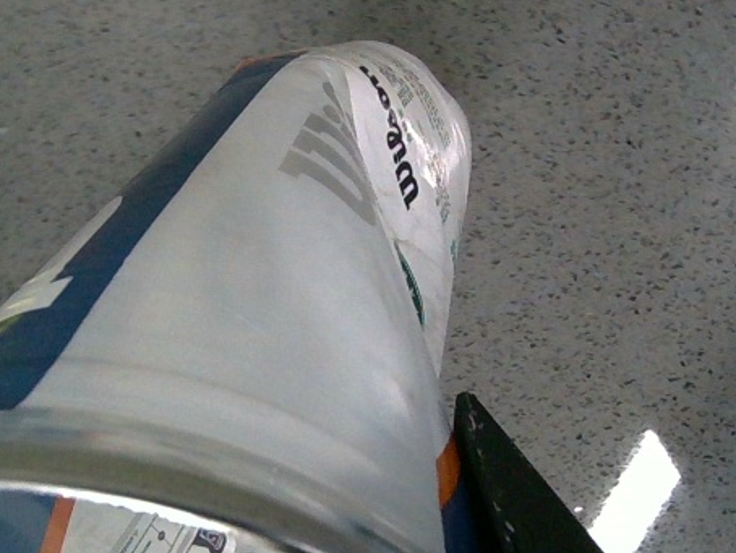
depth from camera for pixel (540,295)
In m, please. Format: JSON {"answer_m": 0.266}
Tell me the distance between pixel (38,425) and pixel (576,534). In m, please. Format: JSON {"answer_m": 0.054}
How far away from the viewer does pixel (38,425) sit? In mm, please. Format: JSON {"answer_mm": 56}
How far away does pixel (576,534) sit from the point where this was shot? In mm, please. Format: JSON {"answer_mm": 68}
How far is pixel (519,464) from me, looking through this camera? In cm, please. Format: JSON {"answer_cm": 7.8}
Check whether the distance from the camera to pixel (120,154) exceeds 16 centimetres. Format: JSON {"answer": true}
